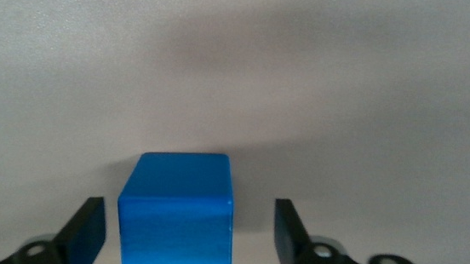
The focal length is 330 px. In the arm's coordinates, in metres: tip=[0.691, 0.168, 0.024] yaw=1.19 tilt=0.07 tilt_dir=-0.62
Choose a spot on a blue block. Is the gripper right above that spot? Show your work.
Blue block: pixel (177, 230)
Spot straight below the gripper: (193, 210)
Gap right in the picture ≈ -0.005 m
Gap up in the picture ≈ 0.004 m
Picture right, in the arm's axes = (cos(yaw), sin(yaw)) = (cos(1.19), sin(1.19)) = (0.372, 0.928)
Picture up, in the arm's axes = (-sin(yaw), cos(yaw)) = (-0.928, 0.372)
Move = gap right · picture right + gap up · picture up = -0.005 · (0.372, 0.928) + 0.004 · (-0.928, 0.372) = (-0.006, -0.003) m
Goal = tip + move = (0.691, 0.168) + (-0.006, -0.003) = (0.685, 0.165) m
Length of the move = √((-0.006)² + (-0.003)²) = 0.007 m
Lined up (within 0.02 m)? 0.007 < 0.02, so yes
